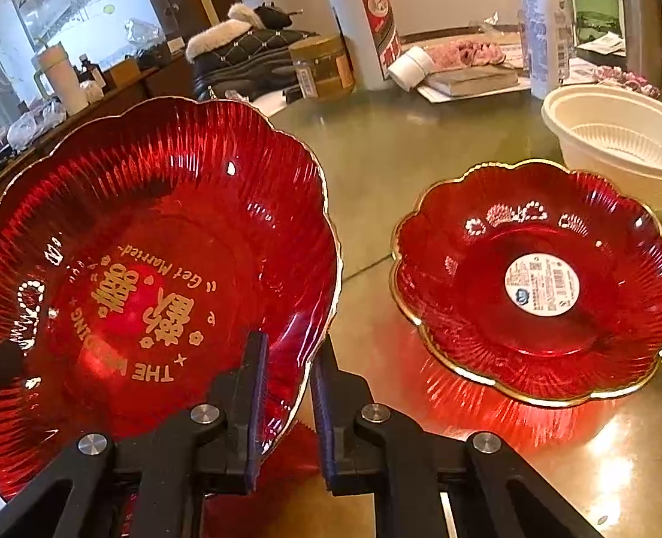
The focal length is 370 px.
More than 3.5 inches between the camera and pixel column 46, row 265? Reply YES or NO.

YES.

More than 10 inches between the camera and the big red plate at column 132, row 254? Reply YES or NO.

NO.

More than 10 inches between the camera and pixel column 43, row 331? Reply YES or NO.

NO.

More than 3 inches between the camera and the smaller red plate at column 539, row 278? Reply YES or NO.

YES.

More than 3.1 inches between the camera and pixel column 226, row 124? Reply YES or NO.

YES.

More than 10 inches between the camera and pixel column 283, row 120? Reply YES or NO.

YES.

